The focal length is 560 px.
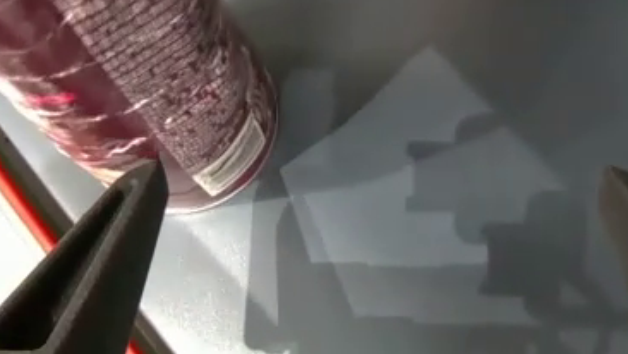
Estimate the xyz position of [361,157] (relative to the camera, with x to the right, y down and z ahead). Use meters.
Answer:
(0.018, -0.007, 0.214)

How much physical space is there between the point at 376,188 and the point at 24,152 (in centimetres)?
13.0

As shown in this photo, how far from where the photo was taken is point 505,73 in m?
0.221

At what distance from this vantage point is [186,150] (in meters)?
0.143

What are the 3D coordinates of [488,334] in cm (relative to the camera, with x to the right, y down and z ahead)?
(6.3, 5.7, 19.6)

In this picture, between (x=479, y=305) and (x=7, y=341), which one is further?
(x=479, y=305)

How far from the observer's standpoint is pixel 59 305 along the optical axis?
0.289ft

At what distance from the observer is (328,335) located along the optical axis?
0.197 metres

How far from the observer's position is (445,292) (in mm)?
200

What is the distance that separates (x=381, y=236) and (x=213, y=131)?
8.6 cm

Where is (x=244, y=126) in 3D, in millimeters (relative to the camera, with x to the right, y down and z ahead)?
(-19, -14, 156)

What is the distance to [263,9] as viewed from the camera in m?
0.229

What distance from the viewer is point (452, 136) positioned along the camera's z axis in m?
0.215

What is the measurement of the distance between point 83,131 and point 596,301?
0.179 meters

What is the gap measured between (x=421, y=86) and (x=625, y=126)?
0.268 feet

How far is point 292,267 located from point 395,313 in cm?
4.1

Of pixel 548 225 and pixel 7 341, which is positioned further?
pixel 548 225

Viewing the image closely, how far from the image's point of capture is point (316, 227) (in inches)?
8.16

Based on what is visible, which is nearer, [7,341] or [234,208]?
[7,341]

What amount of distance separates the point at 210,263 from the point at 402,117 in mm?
91

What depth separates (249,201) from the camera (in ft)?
0.691
